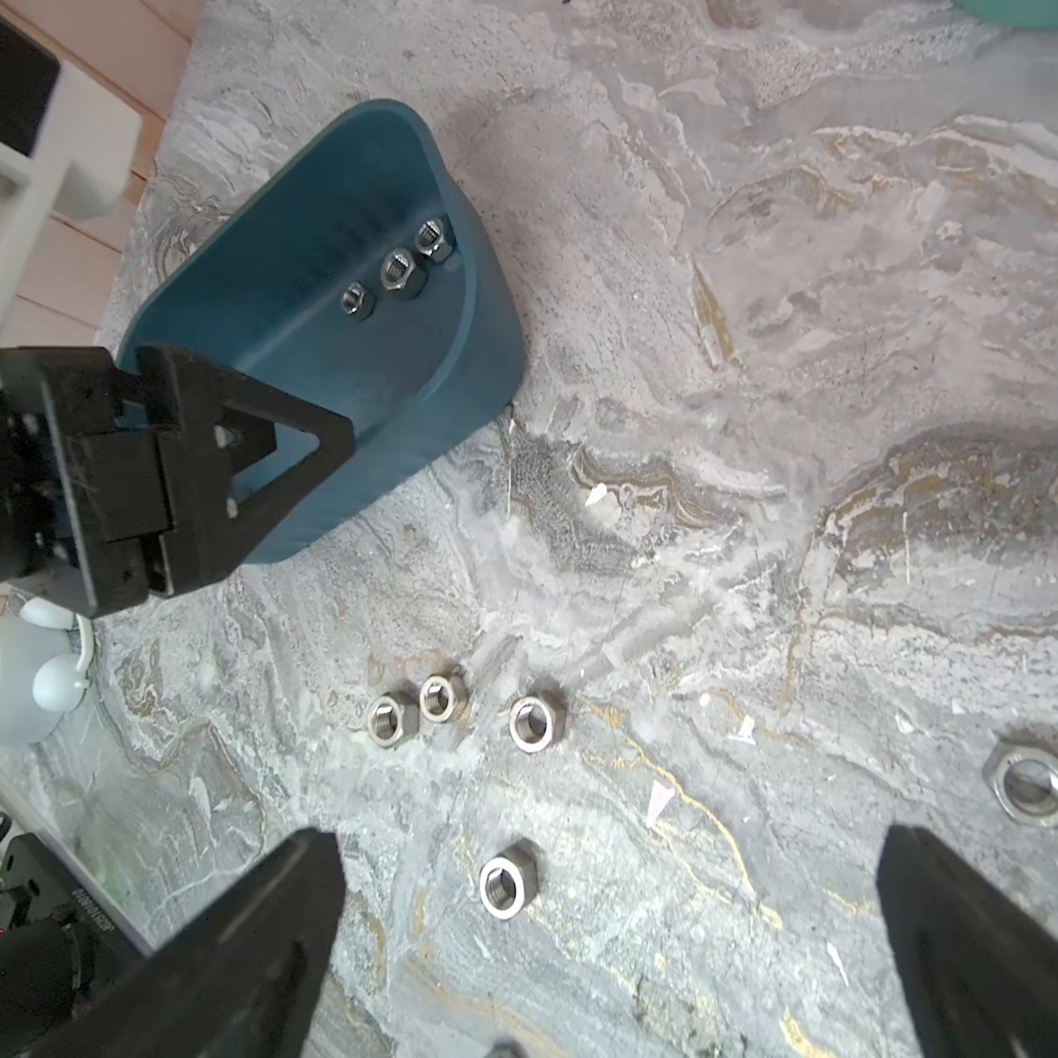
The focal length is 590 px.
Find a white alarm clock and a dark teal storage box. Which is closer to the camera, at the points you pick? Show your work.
White alarm clock: pixel (11, 674), depth ≈ 40.3 cm
Dark teal storage box: pixel (376, 167), depth ≈ 32.7 cm
Comparison: 32.7 < 40.3
Closer to the camera: dark teal storage box
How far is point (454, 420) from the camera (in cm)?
28.9
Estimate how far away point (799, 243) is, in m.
0.27
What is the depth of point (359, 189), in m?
0.34
